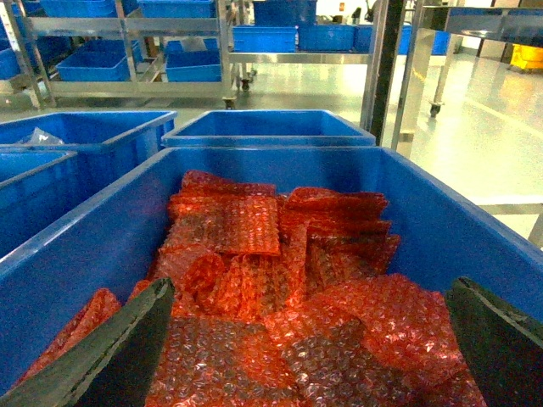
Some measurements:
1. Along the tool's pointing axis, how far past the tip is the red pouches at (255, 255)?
It's 229 millimeters.
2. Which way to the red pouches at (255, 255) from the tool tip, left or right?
Left, judging by the image.
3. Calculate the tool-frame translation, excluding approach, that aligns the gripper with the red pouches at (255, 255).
Move 36 millimeters left and 165 millimeters down.
